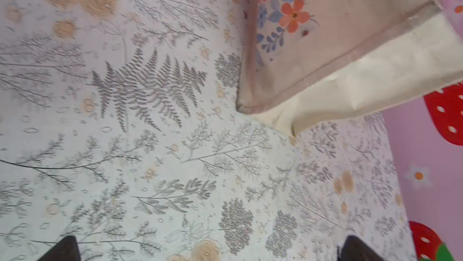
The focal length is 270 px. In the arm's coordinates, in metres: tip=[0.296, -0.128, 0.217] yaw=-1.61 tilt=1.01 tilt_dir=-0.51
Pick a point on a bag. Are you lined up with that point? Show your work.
Bag: pixel (355, 44)
Spot straight below the gripper: (83, 224)
Error right in the picture ≈ 0.205 m
Error up in the picture ≈ 0.165 m
Picture right, in the arm's axes = (cos(yaw), sin(yaw)) = (cos(-1.61), sin(-1.61)) = (-0.039, -0.999)
Picture up, in the arm's axes = (-sin(yaw), cos(yaw)) = (0.999, -0.039)
Move = error right · picture right + error up · picture up = 0.205 · (-0.039, -0.999) + 0.165 · (0.999, -0.039) = (0.157, -0.211) m
New position = tip + move = (0.296, -0.128) + (0.157, -0.211) = (0.453, -0.339) m
Length of the move = √(0.157² + (-0.211)²) = 0.263 m
Lined up (within 0.02 m)? 0.263 ≥ 0.02, so no
